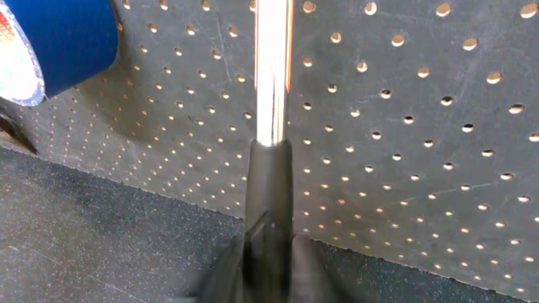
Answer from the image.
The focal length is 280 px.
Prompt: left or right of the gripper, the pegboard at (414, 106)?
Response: Right, no doubt.

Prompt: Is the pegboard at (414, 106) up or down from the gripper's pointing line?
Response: It's up.

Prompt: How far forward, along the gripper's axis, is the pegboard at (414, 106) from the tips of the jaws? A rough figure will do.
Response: That'd be 0.06 m.

